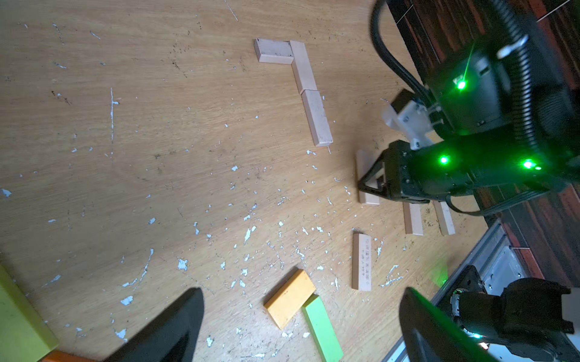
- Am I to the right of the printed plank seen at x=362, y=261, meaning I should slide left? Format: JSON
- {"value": false}
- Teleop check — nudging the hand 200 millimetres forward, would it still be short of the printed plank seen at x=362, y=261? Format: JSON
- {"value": false}
